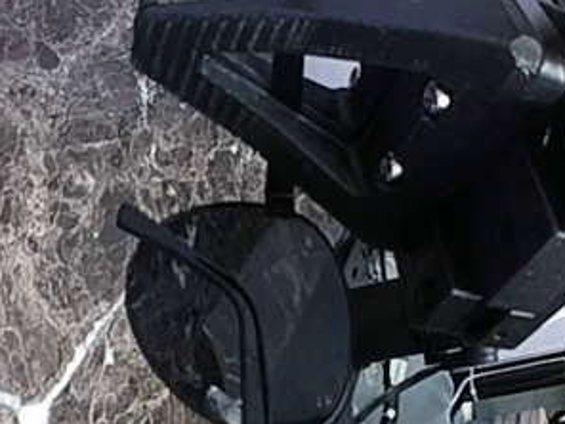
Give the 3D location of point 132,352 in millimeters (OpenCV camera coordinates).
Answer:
(-75, 69, 316)

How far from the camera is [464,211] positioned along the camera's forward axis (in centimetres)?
14.5

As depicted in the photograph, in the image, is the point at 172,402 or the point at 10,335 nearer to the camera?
the point at 10,335

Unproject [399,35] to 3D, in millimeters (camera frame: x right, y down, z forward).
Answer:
(23, -34, 123)

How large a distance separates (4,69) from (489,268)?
0.807ft

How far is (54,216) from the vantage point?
11.61 inches

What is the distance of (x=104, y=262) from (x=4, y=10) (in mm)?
136

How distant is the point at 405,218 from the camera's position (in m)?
0.151

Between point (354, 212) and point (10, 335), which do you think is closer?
point (354, 212)

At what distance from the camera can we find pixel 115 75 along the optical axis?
1.191ft

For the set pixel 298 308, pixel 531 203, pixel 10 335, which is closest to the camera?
pixel 531 203

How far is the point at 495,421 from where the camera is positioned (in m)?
0.756

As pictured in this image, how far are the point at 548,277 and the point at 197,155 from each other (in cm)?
31.4

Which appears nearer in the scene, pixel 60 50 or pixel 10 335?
pixel 10 335

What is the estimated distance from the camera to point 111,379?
0.299 meters

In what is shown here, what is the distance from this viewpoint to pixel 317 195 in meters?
0.153

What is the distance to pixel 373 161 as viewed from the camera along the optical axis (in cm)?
15.1

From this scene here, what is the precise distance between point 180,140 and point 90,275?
0.126 meters

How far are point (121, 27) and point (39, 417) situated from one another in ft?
0.765

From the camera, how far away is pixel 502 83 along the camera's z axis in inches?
4.83

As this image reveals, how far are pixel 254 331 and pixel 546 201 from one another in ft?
0.222

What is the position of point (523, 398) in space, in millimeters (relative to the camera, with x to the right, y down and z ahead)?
(316, 241, 793)

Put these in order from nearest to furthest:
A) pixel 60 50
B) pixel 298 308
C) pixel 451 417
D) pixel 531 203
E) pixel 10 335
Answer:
pixel 531 203 → pixel 298 308 → pixel 10 335 → pixel 60 50 → pixel 451 417
